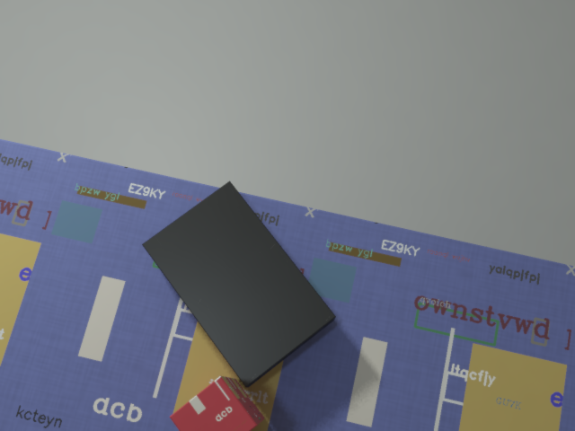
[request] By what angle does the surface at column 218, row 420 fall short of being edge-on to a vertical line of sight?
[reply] 90°
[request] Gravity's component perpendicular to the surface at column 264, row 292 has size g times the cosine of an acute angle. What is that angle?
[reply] 0°
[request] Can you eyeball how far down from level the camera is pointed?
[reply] 75°
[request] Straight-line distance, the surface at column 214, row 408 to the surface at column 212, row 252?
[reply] 6 inches
